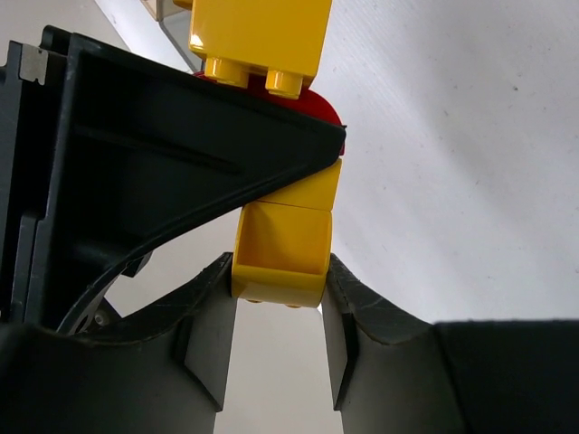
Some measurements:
What's the camera's distance to the spot at (x=185, y=390)?
A) 3.0 in
B) 5.2 in
-> A
Distance of the spot at (x=290, y=325) from the lens?
A) 111.3 in
B) 51.5 in
C) 23.8 in
-> C
Depth of the spot at (x=11, y=166) from the viewer?
A) 2.0 in
B) 2.8 in
C) 4.0 in
-> C
Guess how far the spot at (x=225, y=114) is from the lens.
A) 2.2 in
B) 4.2 in
-> B
distance from camera to the spot at (x=147, y=273)?
A) 38.3 in
B) 67.4 in
C) 21.8 in
-> C
